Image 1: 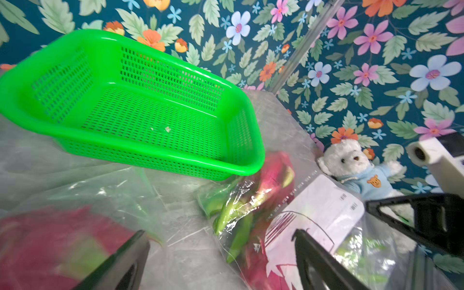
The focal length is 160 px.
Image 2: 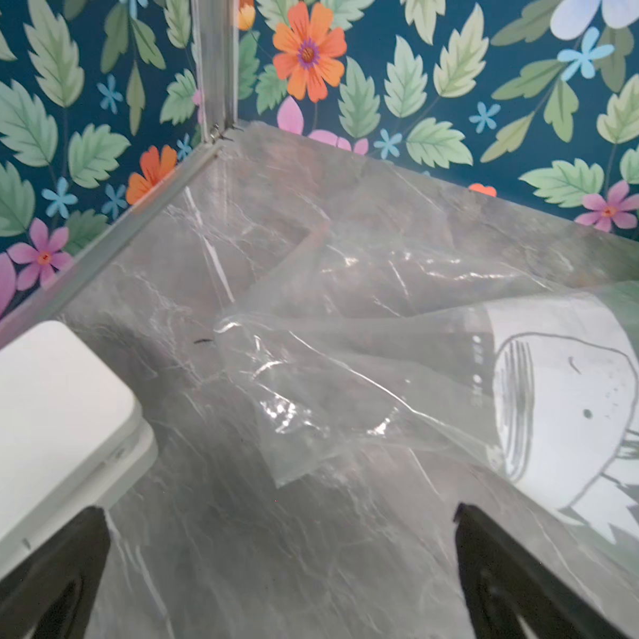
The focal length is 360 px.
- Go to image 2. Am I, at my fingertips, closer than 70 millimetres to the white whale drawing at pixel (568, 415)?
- no
